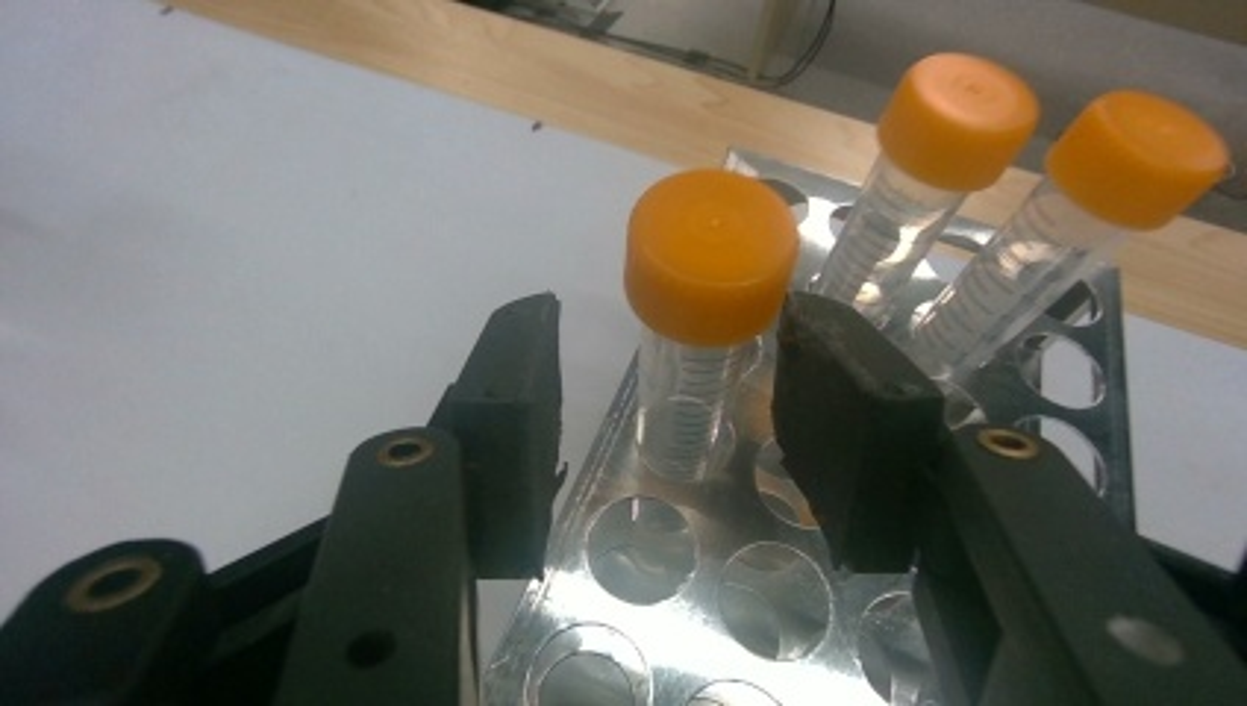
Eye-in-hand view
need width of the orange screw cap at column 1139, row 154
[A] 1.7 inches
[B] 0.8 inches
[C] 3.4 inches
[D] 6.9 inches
B
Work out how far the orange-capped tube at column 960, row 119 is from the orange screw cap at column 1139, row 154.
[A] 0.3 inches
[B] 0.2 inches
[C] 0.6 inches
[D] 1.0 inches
D
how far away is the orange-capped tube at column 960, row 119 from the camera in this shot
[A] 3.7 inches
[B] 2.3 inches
A
